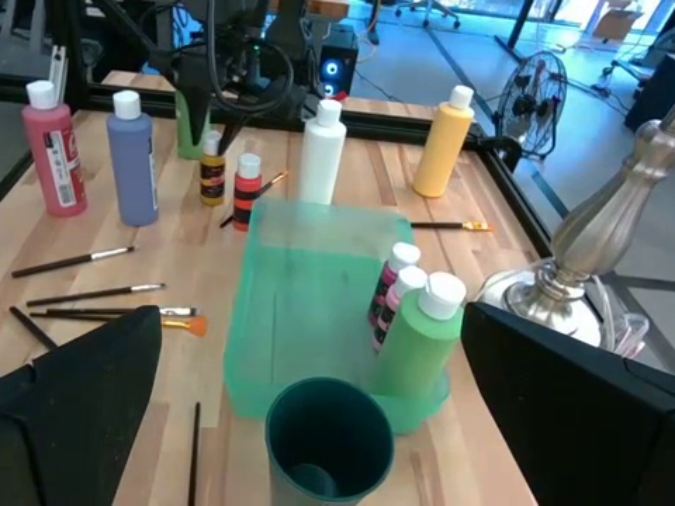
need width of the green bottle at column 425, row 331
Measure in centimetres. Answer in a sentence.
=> The real-world width of the green bottle at column 425, row 331 is close to 4.5 cm.
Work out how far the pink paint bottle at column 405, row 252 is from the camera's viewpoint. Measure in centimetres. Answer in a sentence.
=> The distance from the camera to the pink paint bottle at column 405, row 252 is 43.1 cm.
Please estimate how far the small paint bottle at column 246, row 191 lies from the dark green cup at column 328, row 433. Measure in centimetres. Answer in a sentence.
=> The segment joining the small paint bottle at column 246, row 191 and the dark green cup at column 328, row 433 has a length of 30.8 cm.
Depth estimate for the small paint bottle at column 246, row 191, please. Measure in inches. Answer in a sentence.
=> In camera coordinates, the small paint bottle at column 246, row 191 has a depth of 21.8 in.
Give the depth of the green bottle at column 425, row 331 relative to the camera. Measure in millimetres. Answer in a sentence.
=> Looking through the camera, the green bottle at column 425, row 331 is about 320 mm away.
